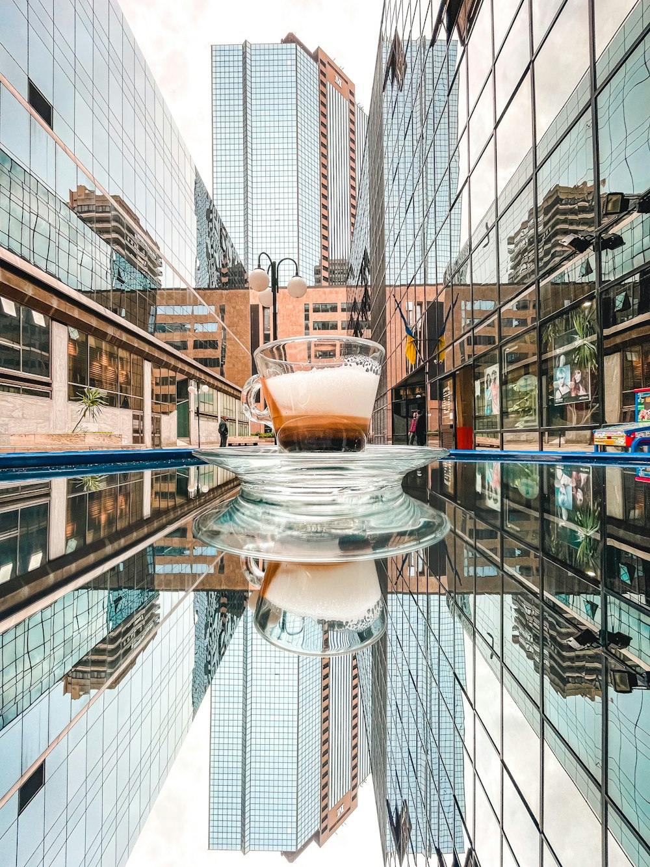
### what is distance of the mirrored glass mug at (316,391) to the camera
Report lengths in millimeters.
about 381 millimeters

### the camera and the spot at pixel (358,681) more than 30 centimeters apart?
no

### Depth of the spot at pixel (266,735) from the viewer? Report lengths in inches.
about 5.1 inches

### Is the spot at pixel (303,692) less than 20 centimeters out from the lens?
yes

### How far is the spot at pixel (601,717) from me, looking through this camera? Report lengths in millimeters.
about 119 millimeters

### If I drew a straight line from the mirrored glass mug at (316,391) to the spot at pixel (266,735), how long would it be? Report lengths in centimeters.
about 27.1 centimeters

